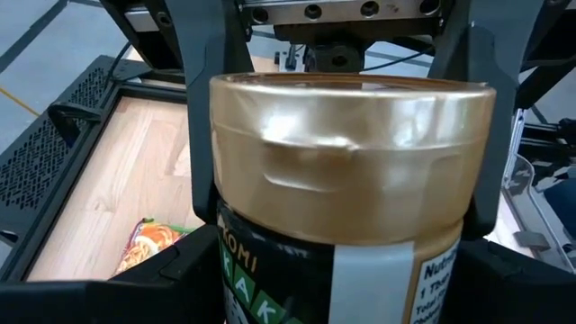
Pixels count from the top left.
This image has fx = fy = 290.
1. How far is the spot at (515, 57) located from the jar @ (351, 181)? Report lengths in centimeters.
roughly 6.0 centimeters
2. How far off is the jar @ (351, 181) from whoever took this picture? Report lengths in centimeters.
roughly 4.9 centimeters
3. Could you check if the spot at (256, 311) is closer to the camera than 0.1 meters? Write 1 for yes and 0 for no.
1
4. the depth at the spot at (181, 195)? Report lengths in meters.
roughly 0.426 meters
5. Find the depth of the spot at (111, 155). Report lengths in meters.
roughly 0.443 meters
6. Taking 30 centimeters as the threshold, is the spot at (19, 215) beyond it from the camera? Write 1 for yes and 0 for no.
1
